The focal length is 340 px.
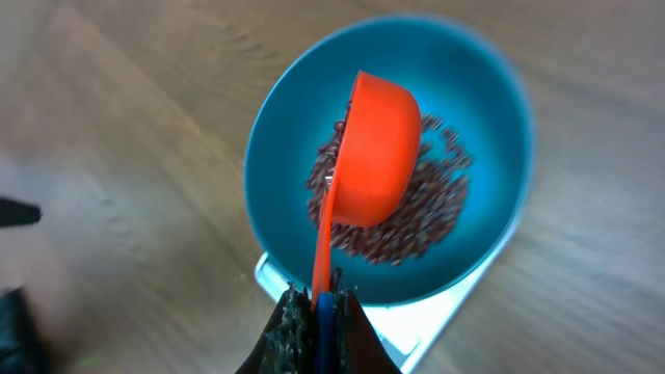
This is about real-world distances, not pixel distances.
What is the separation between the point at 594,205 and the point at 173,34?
519mm

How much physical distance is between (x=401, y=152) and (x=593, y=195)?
6.76 inches

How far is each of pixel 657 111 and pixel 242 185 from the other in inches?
13.35

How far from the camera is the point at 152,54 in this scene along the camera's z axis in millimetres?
483

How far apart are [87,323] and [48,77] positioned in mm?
467

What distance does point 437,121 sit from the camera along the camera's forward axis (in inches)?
9.20

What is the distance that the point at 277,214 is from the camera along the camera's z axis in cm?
23.4

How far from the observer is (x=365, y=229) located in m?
0.232

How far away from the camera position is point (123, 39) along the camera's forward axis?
0.525 meters

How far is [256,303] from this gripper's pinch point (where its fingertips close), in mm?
246

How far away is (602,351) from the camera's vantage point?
20.5 cm

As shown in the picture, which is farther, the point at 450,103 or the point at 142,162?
the point at 142,162

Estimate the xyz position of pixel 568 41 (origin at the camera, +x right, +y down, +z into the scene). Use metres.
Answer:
(0.180, -0.109, 0.251)

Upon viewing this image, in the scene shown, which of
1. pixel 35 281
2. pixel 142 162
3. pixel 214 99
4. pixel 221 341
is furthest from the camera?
pixel 35 281

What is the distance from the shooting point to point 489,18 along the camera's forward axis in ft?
0.920

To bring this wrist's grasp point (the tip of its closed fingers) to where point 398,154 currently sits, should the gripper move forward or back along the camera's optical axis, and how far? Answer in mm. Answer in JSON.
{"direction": "forward", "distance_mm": 43}

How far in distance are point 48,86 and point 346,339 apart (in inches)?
30.23

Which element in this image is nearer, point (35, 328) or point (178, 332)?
point (178, 332)

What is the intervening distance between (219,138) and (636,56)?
0.373 metres

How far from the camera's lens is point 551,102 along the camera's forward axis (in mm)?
247

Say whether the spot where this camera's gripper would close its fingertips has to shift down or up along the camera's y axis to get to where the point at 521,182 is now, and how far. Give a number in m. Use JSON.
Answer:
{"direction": "up", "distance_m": 0.036}

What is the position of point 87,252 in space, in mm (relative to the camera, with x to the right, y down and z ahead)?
(-324, 90, 448)

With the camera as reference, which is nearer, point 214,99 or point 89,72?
point 214,99

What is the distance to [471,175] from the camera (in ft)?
0.714

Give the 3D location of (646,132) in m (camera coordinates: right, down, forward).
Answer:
(0.208, -0.035, 0.219)

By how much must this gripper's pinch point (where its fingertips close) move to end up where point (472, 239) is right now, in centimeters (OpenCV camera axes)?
(8.4, -0.3, 10.4)

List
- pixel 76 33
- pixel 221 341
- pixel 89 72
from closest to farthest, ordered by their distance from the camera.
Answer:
pixel 221 341
pixel 89 72
pixel 76 33
